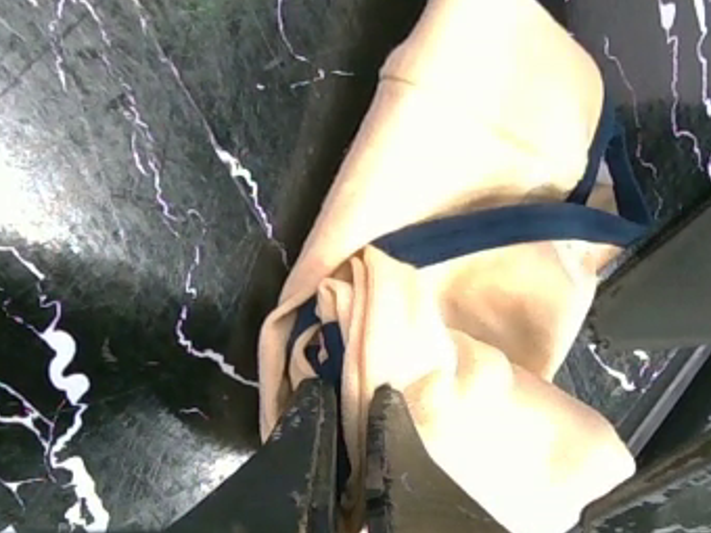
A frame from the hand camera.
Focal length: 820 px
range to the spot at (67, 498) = 136 mm.
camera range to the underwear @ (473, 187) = 165 mm.
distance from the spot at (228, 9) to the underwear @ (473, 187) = 60 mm.
